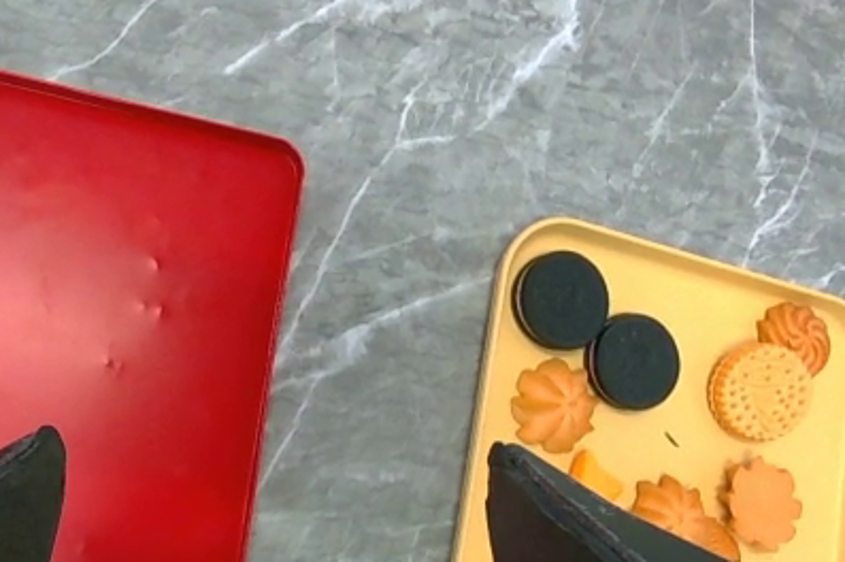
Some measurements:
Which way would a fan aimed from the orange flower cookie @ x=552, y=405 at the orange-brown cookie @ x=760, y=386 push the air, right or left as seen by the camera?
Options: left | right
right
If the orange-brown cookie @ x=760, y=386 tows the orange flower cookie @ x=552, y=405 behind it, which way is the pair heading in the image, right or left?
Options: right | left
right
